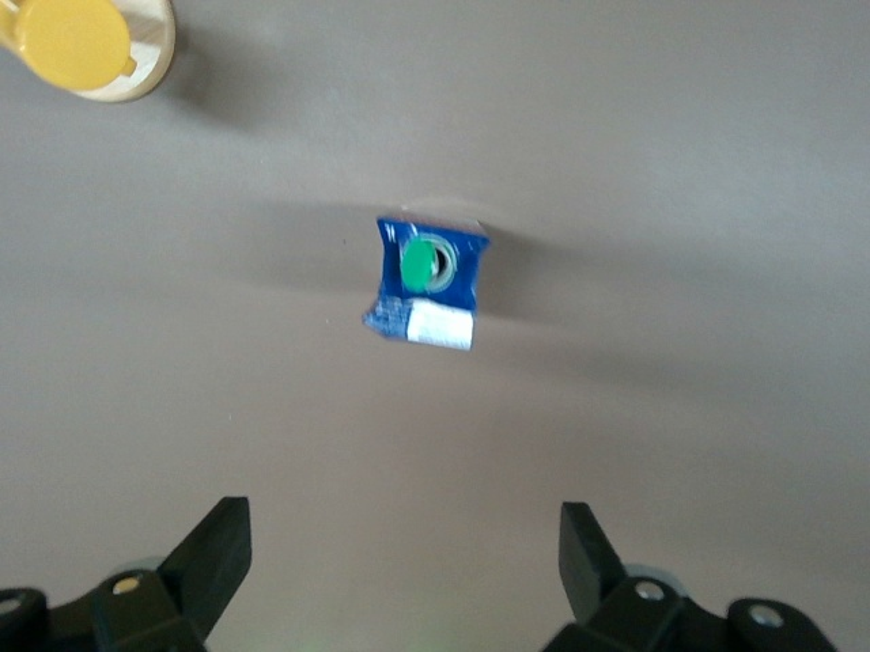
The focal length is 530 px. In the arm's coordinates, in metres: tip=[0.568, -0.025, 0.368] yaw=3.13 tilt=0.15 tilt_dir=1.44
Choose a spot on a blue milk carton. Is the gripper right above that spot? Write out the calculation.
Blue milk carton: pixel (428, 281)
Going straight down, the gripper lands at: (435, 308)
Offset right in the image: about 0.002 m
Offset up in the image: about 0.054 m
Image right, in the arm's axes = (cos(yaw), sin(yaw)) = (cos(3.13), sin(3.13)) = (-1.000, 0.012)
Image up, in the arm's axes = (-sin(yaw), cos(yaw)) = (-0.012, -1.000)
Move = offset right * image right + offset up * image up = 0.002 * (-1.000, 0.012) + 0.054 * (-0.012, -1.000) = (-0.003, -0.054) m
New position = tip + move = (0.568, -0.025) + (-0.003, -0.054) = (0.565, -0.079) m
Distance to move = sqrt((-0.003)^2 + (-0.054)^2) = 0.054 m
Lined up (within 0.02 m)? 0.054 >= 0.02, so no
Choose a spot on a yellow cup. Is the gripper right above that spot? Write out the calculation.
Yellow cup: pixel (75, 42)
Going straight down, the gripper lands at: (435, 308)
Offset right in the image: about -0.220 m
Offset up in the image: about 0.202 m
Image right, in the arm's axes = (cos(yaw), sin(yaw)) = (cos(3.13), sin(3.13)) = (-1.000, 0.012)
Image up, in the arm's axes = (-sin(yaw), cos(yaw)) = (-0.012, -1.000)
Move = offset right * image right + offset up * image up = -0.220 * (-1.000, 0.012) + 0.202 * (-0.012, -1.000) = (0.218, -0.205) m
New position = tip + move = (0.568, -0.025) + (0.218, -0.205) = (0.786, -0.230) m
Distance to move = sqrt(0.218^2 + (-0.205)^2) = 0.299 m
Lined up (within 0.02 m)? 0.299 >= 0.02, so no
